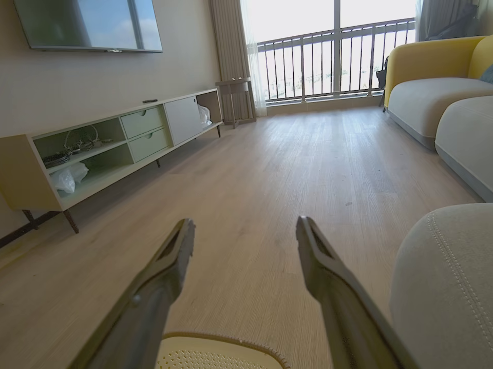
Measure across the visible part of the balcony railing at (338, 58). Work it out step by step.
Physical size ≈ 78.5 cm
Edge pixels: (334, 29), (345, 95)
Size in pixels = √((345 − 334)² + (95 − 29)²) = 67 px
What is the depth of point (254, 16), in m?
3.13
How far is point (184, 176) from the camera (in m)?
1.83
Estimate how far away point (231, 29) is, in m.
3.05
